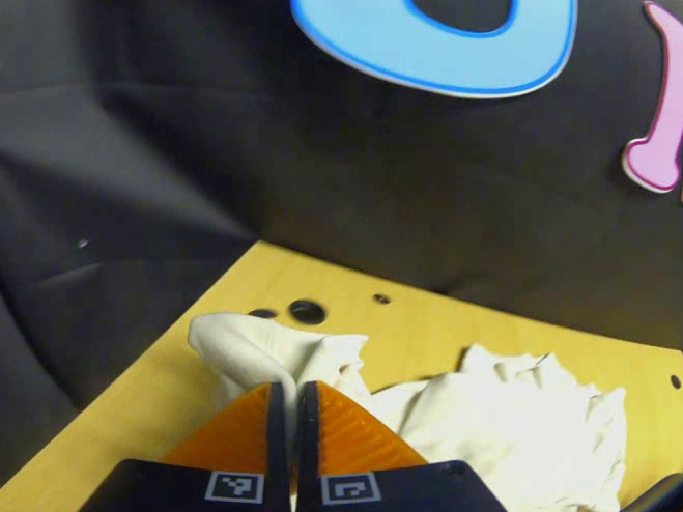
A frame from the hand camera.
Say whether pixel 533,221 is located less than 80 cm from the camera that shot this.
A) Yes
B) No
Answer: A) Yes
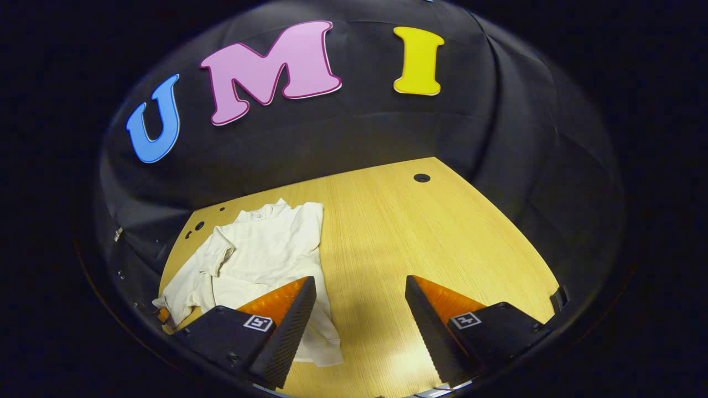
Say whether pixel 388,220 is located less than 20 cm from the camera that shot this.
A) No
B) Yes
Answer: A) No
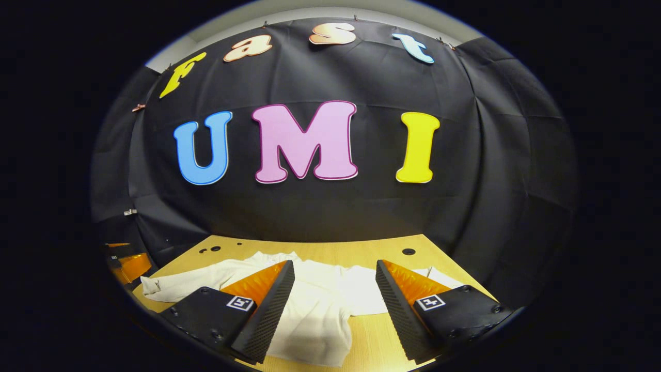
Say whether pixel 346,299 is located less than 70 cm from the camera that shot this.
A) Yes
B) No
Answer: A) Yes
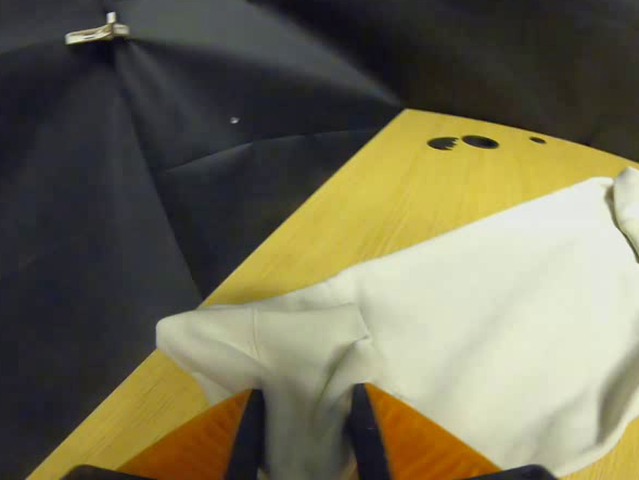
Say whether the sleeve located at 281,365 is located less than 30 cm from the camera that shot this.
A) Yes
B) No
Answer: A) Yes
